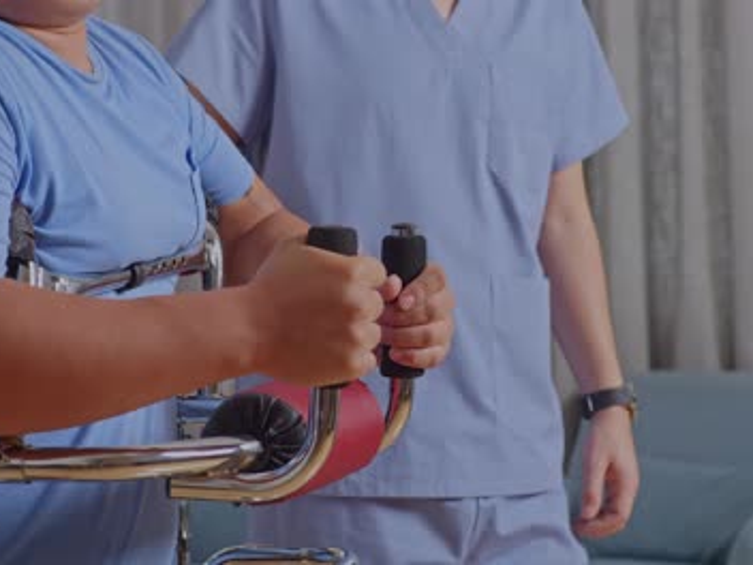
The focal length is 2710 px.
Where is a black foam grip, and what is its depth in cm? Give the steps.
Position in the image: (407, 268)
Opposite edges: (396, 377), (405, 225)
Size in pixels = sqrt((405 - 396)^2 + (377 - 225)^2) = 152 px
True size: about 12.0 cm
Distance from the camera = focal length * true size / size in pixels = 2710 * 12.0 / 152 = 213.9 cm
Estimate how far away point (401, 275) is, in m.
2.133
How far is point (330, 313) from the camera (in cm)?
194.1
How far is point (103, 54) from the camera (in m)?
2.224
